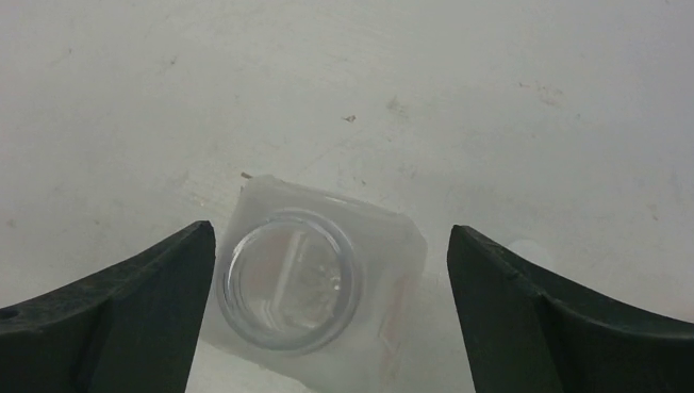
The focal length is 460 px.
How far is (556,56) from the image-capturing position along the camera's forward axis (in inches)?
14.54

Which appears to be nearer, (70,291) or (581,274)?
(70,291)

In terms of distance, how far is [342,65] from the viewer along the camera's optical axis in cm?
37.8

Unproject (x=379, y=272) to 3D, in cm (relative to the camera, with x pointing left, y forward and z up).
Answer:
(-2.4, 34.1, -5.5)

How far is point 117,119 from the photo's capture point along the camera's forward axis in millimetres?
377

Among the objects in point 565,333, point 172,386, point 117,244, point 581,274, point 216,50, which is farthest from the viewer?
point 216,50

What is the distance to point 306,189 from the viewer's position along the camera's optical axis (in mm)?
357

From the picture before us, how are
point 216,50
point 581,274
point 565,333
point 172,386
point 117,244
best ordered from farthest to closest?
point 216,50 → point 117,244 → point 581,274 → point 172,386 → point 565,333

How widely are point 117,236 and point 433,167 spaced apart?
9.86 inches

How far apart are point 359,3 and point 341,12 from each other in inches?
0.69

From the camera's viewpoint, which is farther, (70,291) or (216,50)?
(216,50)

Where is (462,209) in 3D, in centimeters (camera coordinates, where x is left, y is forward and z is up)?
(-8.6, 34.8, -0.9)

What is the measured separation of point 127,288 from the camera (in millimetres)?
90

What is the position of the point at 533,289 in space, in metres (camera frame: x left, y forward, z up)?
(-0.036, 0.091, -0.018)

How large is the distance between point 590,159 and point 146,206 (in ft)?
1.129

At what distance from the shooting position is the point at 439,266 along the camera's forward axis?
340 millimetres

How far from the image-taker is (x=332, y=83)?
0.375 meters

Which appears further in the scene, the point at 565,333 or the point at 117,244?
the point at 117,244

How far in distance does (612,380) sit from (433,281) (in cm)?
27.8

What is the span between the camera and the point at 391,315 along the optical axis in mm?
334

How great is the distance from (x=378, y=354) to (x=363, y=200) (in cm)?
11.0

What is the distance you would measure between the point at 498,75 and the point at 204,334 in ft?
0.989

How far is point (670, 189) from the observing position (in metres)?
0.343
